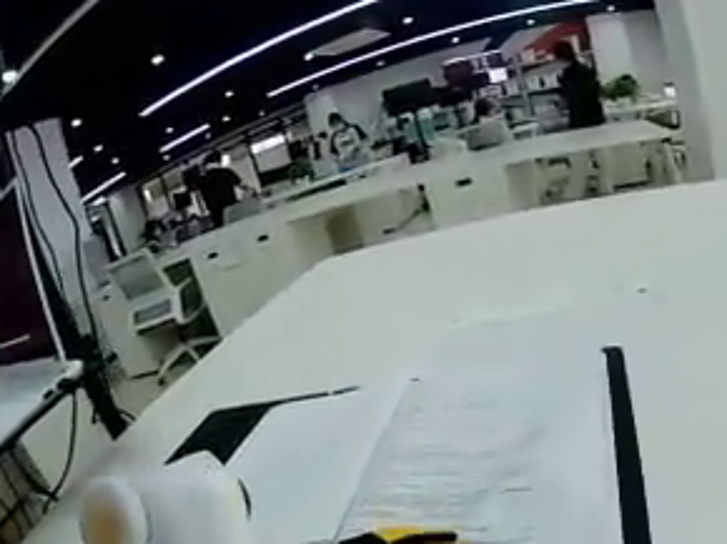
Camera-wise, the spot at pixel 505,327 or the folder located at 505,442, which is closer?
folder located at 505,442
How distant is the folder located at 505,442 from the spot at pixel 505,327 (meters)?
0.24
Can you tell how far the spot at pixel 690,337 is from the camera (meters)?
0.41
